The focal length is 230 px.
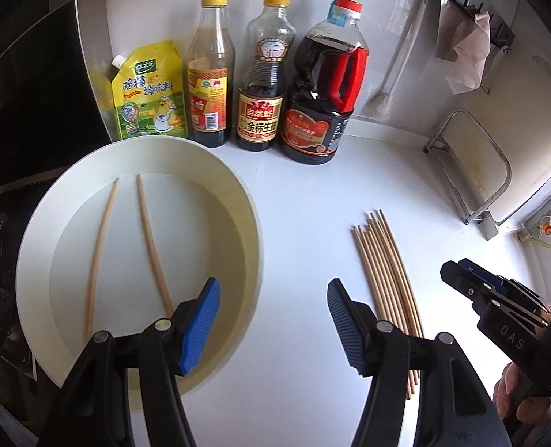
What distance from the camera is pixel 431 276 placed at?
27.6 cm

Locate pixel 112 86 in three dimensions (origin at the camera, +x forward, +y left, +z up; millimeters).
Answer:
(234, 259, 219)

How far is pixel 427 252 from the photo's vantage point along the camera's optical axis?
0.30 meters

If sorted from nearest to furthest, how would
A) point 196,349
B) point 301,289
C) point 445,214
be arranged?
1. point 196,349
2. point 301,289
3. point 445,214

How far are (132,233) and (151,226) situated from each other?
2.6 cm

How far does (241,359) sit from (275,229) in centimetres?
16.0

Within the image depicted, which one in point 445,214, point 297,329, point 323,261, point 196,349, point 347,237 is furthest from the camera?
point 445,214

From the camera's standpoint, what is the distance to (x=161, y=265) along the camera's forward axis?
20.8cm

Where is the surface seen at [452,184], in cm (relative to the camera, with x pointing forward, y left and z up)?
(37.3, -39.0, 8.6)

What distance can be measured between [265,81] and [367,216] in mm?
238

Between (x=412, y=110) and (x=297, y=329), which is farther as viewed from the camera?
(x=412, y=110)

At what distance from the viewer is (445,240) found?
31.7cm

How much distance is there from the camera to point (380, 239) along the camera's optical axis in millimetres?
290

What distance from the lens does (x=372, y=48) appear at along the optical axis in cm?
26.3

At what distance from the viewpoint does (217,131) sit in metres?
0.31

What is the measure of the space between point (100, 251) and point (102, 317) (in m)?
0.08

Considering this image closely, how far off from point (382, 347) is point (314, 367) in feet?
0.57

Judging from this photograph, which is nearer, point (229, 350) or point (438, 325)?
point (229, 350)

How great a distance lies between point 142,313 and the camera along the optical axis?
179 millimetres

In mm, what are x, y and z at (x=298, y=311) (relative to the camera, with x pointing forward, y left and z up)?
(230, -25, -96)

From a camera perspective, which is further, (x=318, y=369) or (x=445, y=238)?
(x=445, y=238)

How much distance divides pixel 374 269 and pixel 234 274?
0.18m

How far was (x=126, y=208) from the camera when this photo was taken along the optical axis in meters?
0.23
